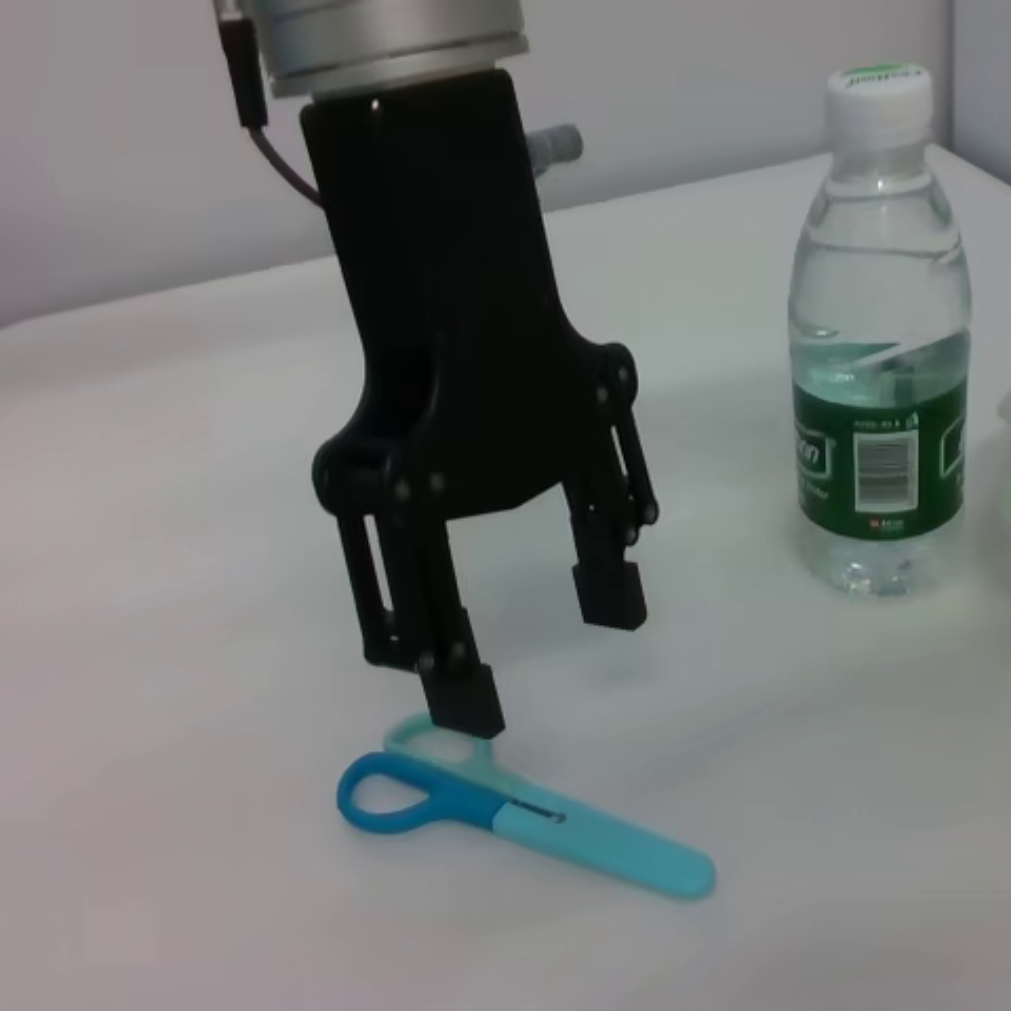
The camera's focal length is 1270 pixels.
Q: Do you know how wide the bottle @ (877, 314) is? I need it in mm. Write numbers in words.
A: fifty-seven millimetres
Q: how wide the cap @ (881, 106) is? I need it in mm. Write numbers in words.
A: thirty-one millimetres
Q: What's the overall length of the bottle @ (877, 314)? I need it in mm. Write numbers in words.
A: one hundred seventy-nine millimetres
